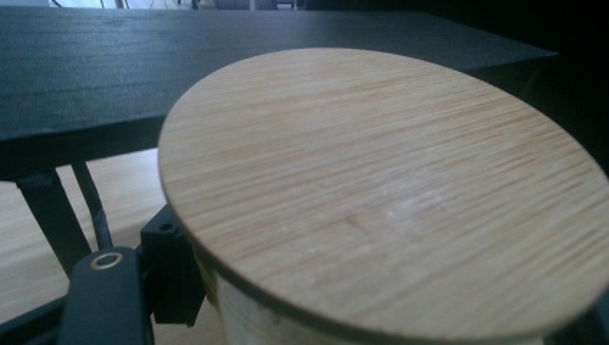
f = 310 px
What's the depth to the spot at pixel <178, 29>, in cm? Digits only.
22.3
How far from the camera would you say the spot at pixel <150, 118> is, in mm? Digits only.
122
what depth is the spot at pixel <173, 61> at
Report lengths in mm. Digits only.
173
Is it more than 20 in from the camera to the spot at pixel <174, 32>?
No
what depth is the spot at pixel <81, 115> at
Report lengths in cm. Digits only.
11.7
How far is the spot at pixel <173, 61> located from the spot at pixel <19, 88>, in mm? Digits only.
69
